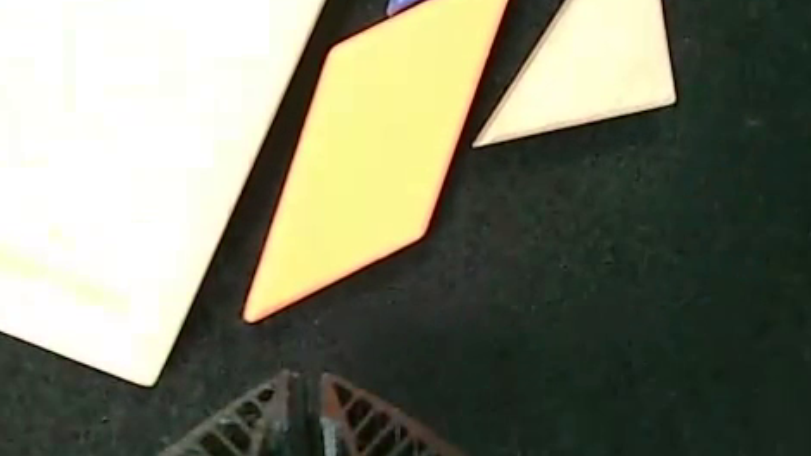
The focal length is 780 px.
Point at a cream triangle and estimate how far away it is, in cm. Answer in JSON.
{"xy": [596, 54], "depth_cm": 13.9}
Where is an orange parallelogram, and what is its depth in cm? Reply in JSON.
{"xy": [380, 135], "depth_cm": 13.8}
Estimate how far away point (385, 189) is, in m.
0.14
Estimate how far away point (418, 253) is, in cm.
14.7
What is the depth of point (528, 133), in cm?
14.3
